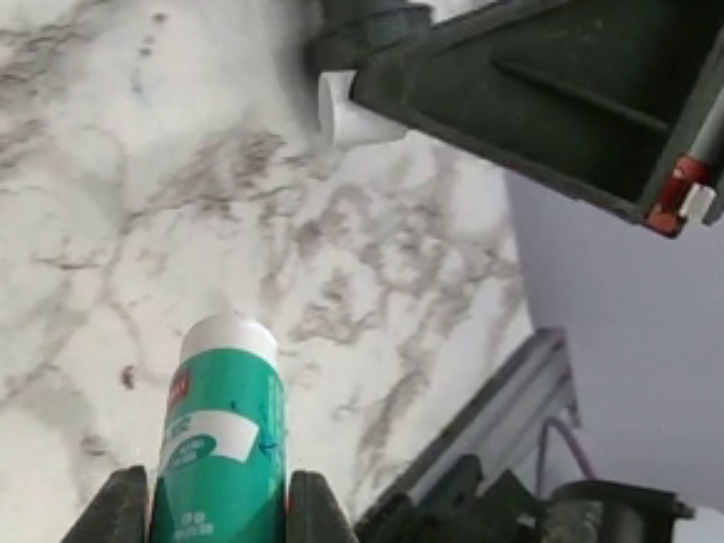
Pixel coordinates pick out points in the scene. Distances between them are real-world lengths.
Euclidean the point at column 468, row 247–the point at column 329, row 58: 238 mm
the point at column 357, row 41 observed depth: 495 mm
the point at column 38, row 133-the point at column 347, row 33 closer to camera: the point at column 38, row 133
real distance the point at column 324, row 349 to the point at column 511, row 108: 274 mm
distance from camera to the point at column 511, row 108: 265 mm
